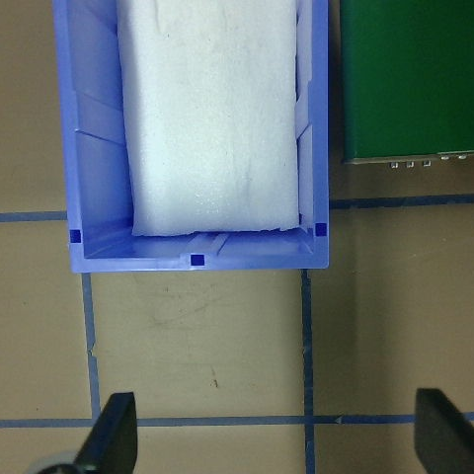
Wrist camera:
Prompt: Distance of the white foam located at (208, 64) from the gripper fingertips (cm)? Write numbers in words.
Response: Thirty-six centimetres

